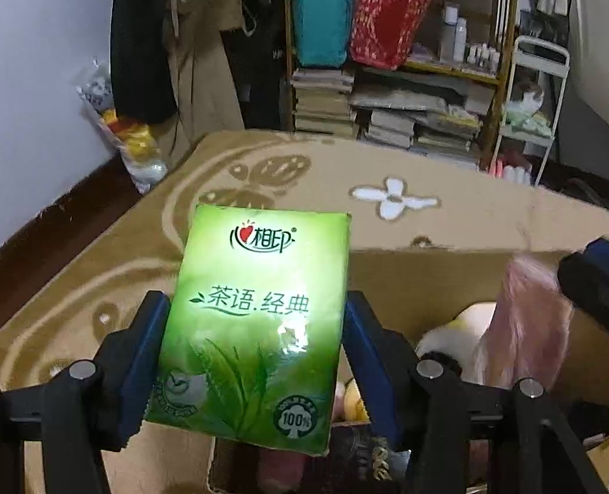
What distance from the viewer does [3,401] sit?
2.26 inches

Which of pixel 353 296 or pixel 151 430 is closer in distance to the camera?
pixel 353 296

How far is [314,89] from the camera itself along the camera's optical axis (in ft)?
3.46

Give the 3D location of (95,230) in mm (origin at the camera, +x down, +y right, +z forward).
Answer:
(-43, -721, 1117)

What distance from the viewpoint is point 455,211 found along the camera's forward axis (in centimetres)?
43.5

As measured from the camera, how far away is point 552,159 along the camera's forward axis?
3.971 feet

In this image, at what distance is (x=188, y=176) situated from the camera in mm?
508

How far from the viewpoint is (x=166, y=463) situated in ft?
0.71

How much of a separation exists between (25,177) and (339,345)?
3.751 ft

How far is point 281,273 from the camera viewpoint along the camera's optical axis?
0.345 ft

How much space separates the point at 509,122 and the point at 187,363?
1.15 m

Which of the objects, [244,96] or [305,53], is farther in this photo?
[244,96]

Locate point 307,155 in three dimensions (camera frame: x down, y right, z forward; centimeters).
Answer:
(-13.7, 0.6, 53.5)

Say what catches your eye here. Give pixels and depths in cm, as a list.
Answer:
- green tissue pack (256, 327): 9.9 cm
- open cardboard box (436, 277): 23.8 cm

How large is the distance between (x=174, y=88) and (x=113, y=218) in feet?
1.71

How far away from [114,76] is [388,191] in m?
0.87

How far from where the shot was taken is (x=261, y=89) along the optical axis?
1110 mm
